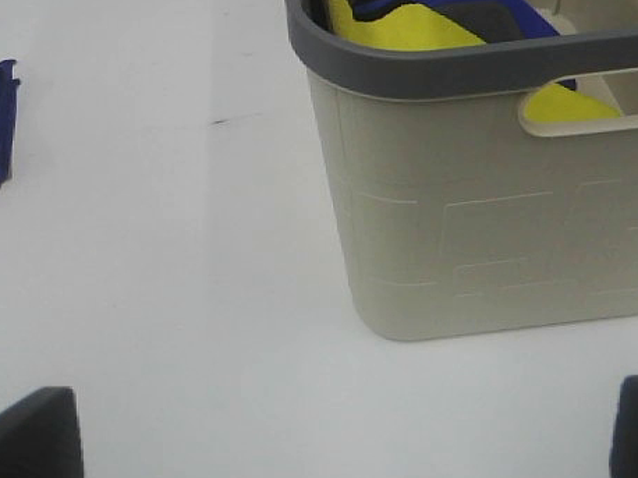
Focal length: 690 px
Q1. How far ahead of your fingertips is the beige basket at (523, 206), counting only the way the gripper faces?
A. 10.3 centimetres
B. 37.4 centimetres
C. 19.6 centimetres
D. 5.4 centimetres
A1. C.

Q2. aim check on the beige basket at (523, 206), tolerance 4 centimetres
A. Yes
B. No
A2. B.

